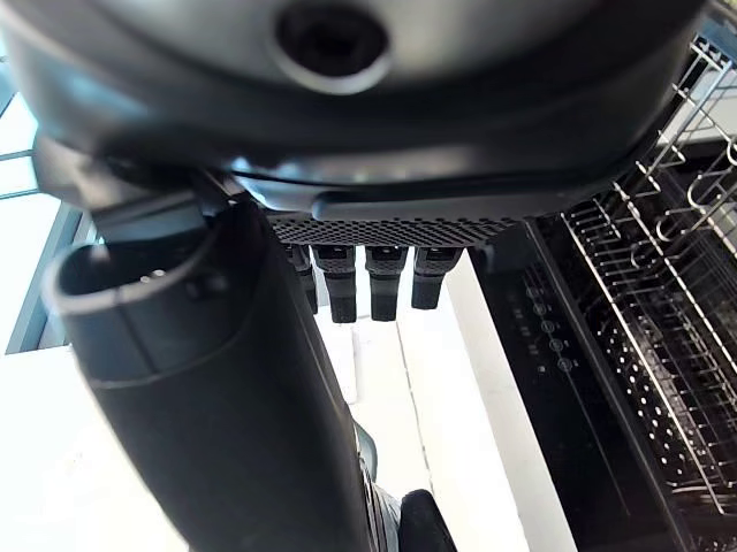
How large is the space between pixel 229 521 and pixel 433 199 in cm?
6.8

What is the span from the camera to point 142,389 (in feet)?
0.16

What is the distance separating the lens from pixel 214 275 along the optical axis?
0.166 ft

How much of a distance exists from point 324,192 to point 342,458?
54mm

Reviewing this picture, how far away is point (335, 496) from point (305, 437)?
1.8cm

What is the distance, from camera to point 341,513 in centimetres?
7.5

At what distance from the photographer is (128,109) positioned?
0.04m

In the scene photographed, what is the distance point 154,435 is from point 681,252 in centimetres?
66.0

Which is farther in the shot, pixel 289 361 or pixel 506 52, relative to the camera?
pixel 289 361

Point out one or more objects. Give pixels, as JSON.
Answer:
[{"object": "rack", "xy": [645, 312]}]

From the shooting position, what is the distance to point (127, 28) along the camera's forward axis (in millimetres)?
37

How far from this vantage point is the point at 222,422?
0.182ft

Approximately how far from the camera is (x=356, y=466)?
82 mm

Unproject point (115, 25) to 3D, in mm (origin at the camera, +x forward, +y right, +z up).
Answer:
(37, -27, 28)

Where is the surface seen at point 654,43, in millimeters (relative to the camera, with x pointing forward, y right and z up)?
(41, 34, 29)

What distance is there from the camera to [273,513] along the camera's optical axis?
0.07 meters

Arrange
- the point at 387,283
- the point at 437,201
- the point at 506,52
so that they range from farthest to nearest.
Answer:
the point at 387,283
the point at 437,201
the point at 506,52
